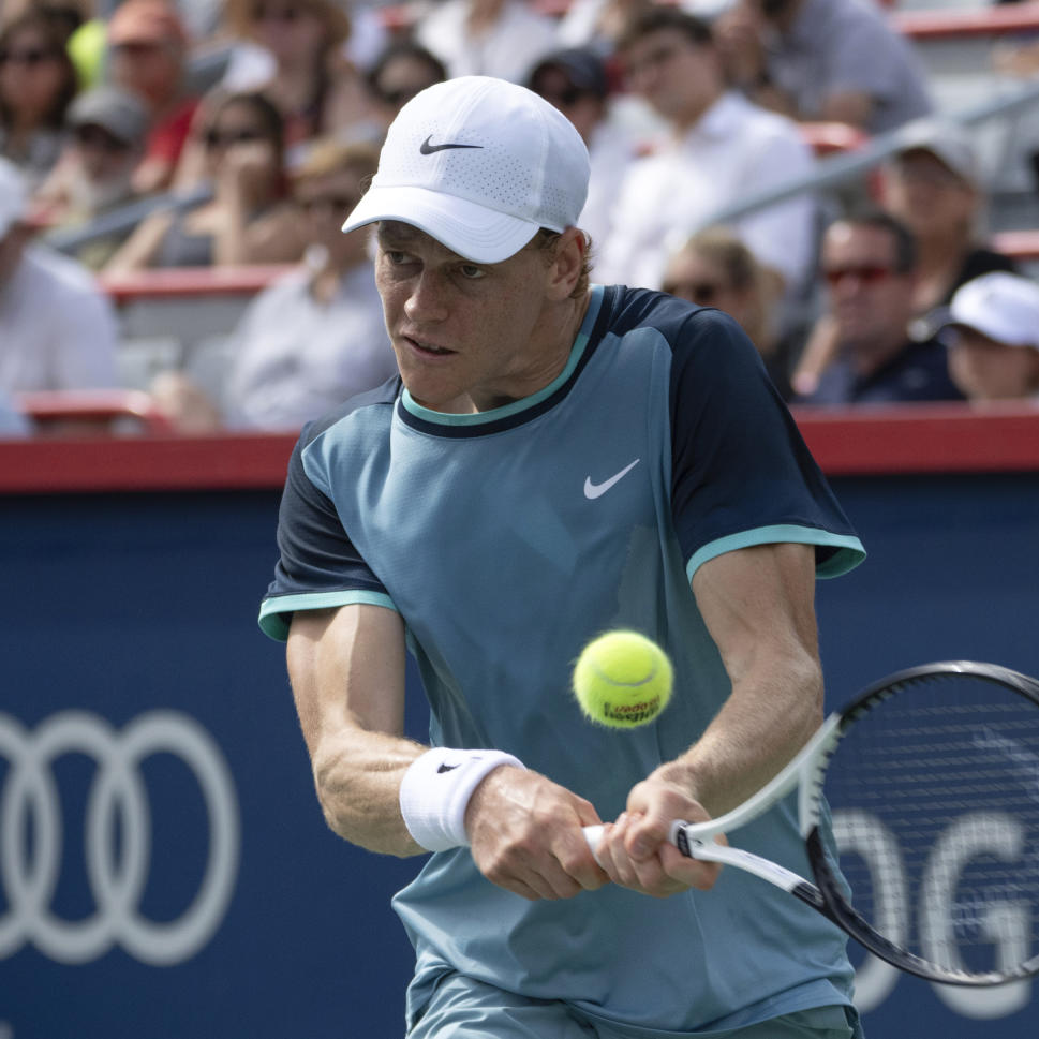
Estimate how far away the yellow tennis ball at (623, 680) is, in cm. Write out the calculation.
Edges: (572, 679), (674, 679)
Real span ~ 12.9 cm
Span in pixels = 674 - 572 = 102 px
Focal length ~ 4040 px
Distance from the camera = focal length * real span / span in pixels = 4040 * 12.9 / 102 = 510.9 cm
